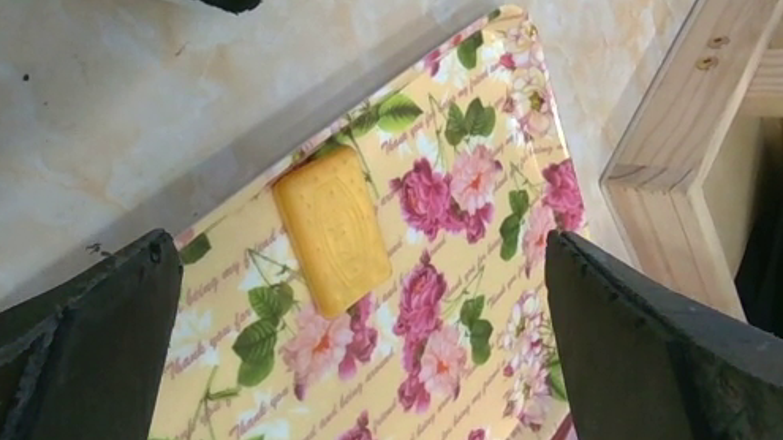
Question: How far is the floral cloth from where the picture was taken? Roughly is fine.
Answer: 304 millimeters

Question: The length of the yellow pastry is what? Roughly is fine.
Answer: 56 millimeters

